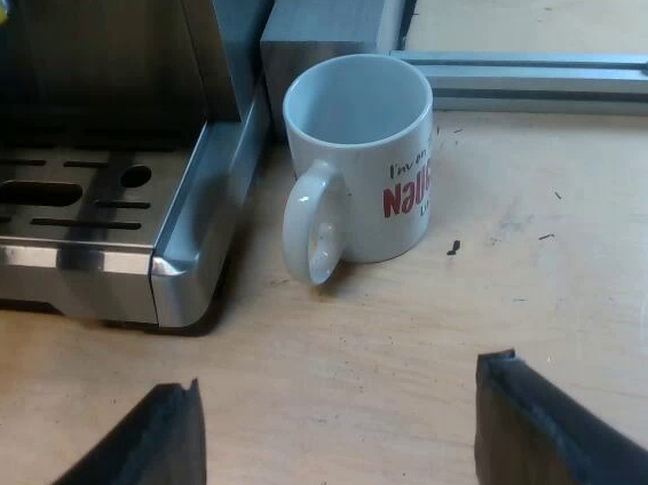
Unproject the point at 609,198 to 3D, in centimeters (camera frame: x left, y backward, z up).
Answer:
(-17.9, -44.3, 2.7)

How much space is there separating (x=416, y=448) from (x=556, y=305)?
0.388 ft

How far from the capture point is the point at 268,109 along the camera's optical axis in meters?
0.489

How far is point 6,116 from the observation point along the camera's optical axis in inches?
18.49

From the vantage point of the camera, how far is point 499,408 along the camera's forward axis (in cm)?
10.8

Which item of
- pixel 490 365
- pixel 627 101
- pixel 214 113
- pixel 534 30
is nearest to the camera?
pixel 490 365

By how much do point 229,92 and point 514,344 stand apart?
0.226m

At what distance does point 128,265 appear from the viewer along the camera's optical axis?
14.72 inches

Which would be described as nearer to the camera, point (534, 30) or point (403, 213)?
point (403, 213)

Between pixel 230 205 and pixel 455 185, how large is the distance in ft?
0.491

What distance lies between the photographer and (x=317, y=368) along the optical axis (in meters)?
0.381

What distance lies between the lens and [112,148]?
1.429 feet

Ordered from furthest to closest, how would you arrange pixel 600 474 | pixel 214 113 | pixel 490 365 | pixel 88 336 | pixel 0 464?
pixel 214 113
pixel 88 336
pixel 0 464
pixel 490 365
pixel 600 474

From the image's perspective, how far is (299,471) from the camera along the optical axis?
1.126 ft

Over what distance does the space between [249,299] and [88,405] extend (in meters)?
0.107

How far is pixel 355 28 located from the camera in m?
0.455

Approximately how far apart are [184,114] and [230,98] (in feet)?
0.112

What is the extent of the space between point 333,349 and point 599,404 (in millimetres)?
139

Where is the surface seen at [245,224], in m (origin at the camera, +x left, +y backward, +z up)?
(0.052, -0.460, 0.012)

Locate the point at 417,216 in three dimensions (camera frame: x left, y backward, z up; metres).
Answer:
(-0.055, -0.414, 0.015)

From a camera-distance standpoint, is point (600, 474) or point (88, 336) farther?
point (88, 336)

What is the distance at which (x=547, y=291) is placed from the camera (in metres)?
0.401
